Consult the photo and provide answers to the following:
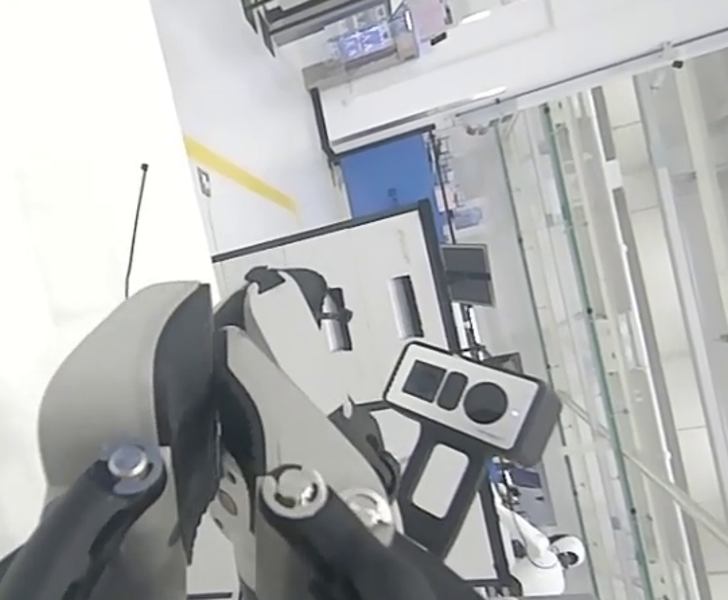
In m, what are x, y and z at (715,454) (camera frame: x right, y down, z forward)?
(2.216, 1.018, 4.610)

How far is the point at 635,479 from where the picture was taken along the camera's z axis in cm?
497.0

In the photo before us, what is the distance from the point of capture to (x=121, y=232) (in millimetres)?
426

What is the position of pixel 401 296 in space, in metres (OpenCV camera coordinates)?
(0.058, -0.004, 1.105)

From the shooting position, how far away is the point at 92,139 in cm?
41.6

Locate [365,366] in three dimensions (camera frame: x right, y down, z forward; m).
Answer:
(-0.002, 0.119, 1.106)

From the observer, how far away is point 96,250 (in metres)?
0.385

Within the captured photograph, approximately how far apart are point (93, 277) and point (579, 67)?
10.715 feet

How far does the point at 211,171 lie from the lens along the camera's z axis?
7.594ft

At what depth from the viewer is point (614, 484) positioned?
495.3 centimetres

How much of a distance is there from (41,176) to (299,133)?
12.911 feet

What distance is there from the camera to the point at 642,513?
16.308 ft

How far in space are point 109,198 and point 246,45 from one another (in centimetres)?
310.8

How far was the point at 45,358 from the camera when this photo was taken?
30.6 centimetres

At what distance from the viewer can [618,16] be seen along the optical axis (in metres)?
3.097

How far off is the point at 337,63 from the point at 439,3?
73.1 centimetres

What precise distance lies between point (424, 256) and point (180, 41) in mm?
1666
